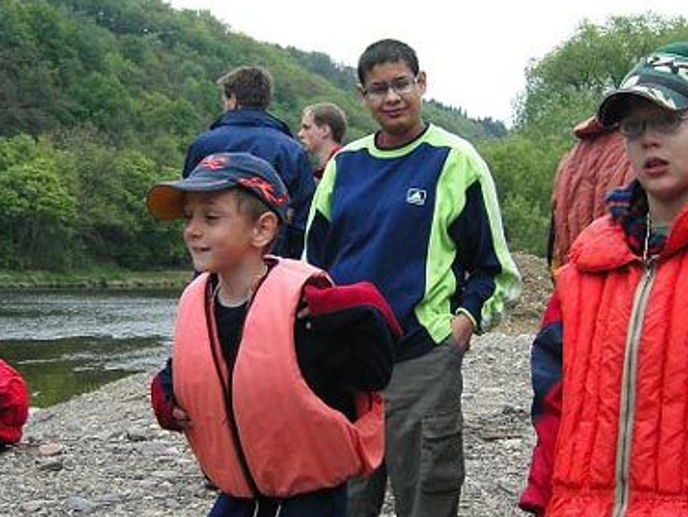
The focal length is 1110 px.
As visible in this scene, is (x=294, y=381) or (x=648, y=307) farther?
(x=294, y=381)

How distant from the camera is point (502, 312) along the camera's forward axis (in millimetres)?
4389

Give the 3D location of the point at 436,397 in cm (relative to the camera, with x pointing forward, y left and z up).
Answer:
(416, -35, -52)

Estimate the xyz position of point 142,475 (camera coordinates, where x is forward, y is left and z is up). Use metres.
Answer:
(8.15, 1.46, -1.58)

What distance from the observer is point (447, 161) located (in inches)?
169

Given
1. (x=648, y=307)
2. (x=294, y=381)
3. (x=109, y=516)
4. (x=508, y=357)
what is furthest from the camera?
(x=508, y=357)

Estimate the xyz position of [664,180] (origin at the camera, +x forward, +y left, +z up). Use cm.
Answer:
(270, -79, 19)

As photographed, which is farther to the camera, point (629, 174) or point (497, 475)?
point (497, 475)

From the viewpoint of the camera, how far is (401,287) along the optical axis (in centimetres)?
421

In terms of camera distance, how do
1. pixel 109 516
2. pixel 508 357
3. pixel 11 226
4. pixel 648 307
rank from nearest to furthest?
pixel 648 307, pixel 109 516, pixel 508 357, pixel 11 226

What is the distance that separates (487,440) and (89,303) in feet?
135

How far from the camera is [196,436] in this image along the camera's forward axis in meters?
3.50

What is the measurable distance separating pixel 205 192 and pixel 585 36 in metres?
63.2

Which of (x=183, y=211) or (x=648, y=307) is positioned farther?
(x=183, y=211)

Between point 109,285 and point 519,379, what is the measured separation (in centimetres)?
6207

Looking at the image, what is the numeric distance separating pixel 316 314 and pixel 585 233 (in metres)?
0.89

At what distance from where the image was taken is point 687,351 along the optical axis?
2540 mm

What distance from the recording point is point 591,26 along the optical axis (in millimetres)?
64279

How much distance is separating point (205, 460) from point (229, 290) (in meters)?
0.54

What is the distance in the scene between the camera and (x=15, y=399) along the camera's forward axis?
33.2ft

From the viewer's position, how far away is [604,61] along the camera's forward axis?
63.0 meters

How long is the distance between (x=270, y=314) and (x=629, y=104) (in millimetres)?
1240

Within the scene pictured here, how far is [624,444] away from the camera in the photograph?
258cm
